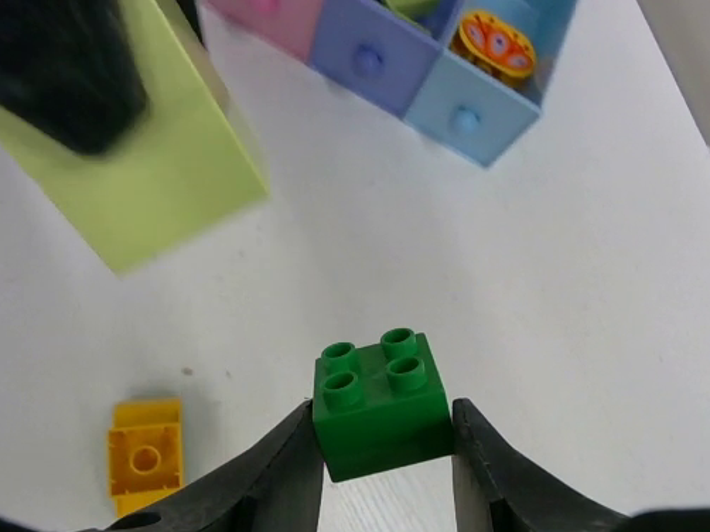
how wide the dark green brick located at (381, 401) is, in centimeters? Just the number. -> 3.1
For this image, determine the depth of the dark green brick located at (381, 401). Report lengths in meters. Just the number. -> 0.130
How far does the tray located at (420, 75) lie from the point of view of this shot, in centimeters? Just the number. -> 35.7
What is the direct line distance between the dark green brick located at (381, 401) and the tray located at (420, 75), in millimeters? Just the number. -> 292
